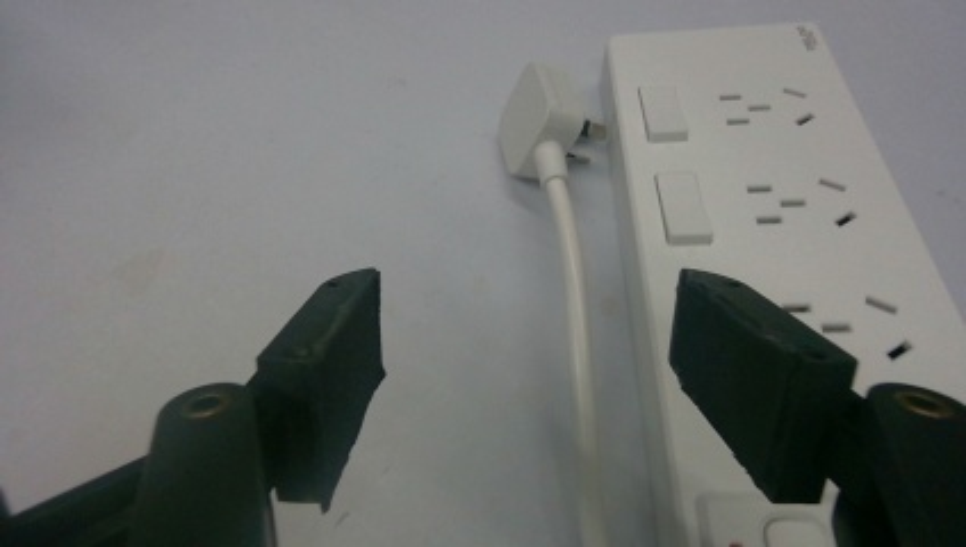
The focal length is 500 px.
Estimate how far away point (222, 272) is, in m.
0.200
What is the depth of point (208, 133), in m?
0.243
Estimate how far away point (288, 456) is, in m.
0.069
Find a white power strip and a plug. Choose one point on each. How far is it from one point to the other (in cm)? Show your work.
White power strip: pixel (759, 201), depth ≈ 16.2 cm
Plug: pixel (541, 119), depth ≈ 18.1 cm
Difference across the image ≈ 7.7 cm
Depth difference = 18.1 - 16.2 = 1.9 cm
Straight-line distance = √(difference across the image² + depth difference²) = √(7.7² + 1.9²) = 7.9 cm
